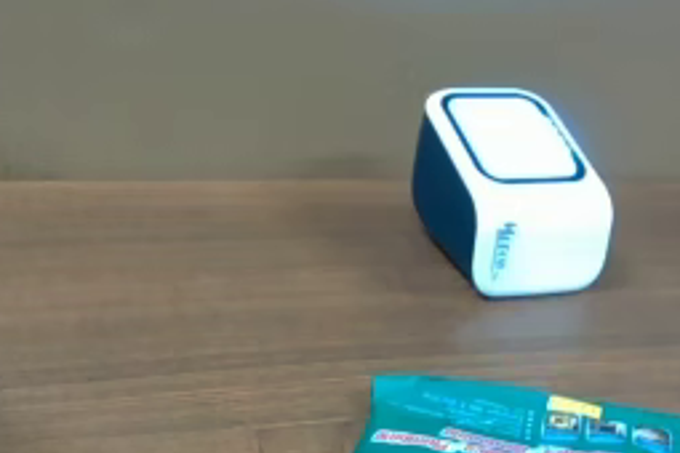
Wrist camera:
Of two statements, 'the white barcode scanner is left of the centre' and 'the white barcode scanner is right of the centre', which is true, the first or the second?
The second.
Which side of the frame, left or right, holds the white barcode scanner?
Right.
